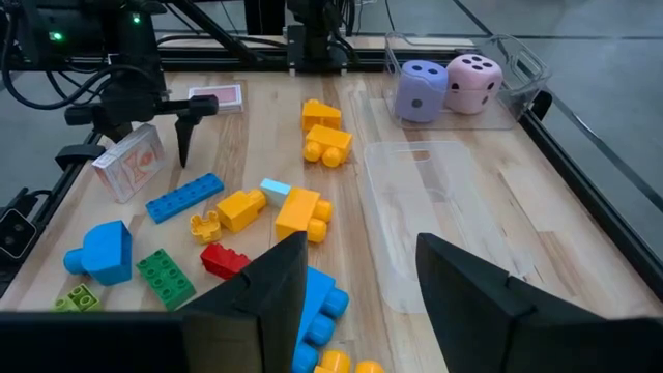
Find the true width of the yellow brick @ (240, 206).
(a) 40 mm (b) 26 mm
(a)

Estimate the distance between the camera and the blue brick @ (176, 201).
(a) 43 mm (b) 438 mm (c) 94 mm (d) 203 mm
(b)

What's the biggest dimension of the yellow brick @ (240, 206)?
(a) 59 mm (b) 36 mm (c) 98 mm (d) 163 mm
(a)

